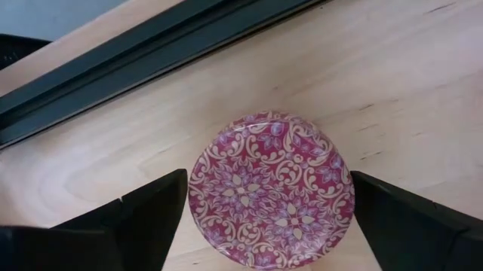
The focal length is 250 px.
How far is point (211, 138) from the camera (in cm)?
12.9
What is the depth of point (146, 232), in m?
0.073
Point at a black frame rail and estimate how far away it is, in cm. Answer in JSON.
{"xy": [200, 25], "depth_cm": 10.2}
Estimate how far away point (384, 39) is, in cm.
10.6
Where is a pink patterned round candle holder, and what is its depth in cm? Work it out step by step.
Pixel: (270, 194)
Opposite edges: (215, 137), (329, 251)
Apparent size = sqrt((329 - 215)**2 + (251 - 137)**2) = 161 px
Physical size ~ 6.0 cm
Distance = focal length * physical size / apparent size = 250 * 6.0 / 161 = 9.3 cm
